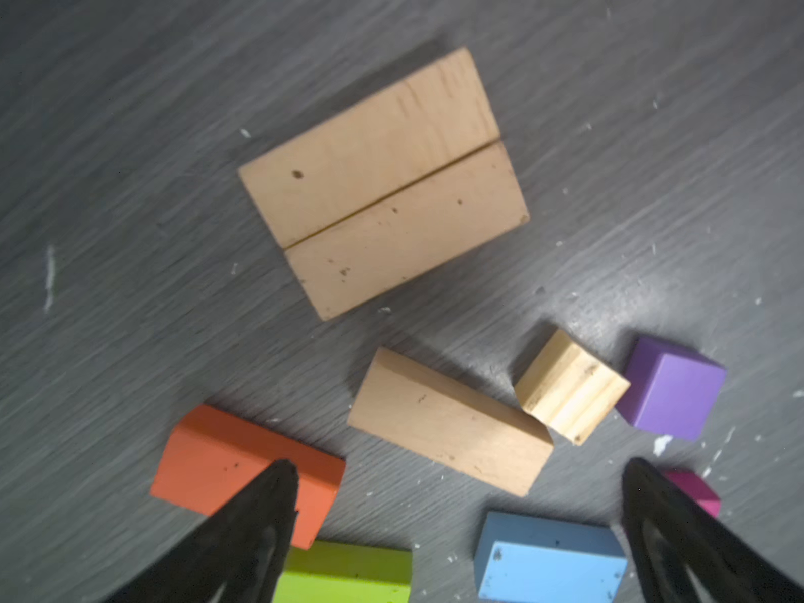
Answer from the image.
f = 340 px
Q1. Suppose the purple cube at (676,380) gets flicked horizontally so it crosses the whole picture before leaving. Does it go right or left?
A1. left

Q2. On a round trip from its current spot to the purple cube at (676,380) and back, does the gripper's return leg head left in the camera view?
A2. yes

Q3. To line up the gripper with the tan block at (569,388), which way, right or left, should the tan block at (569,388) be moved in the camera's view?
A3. left

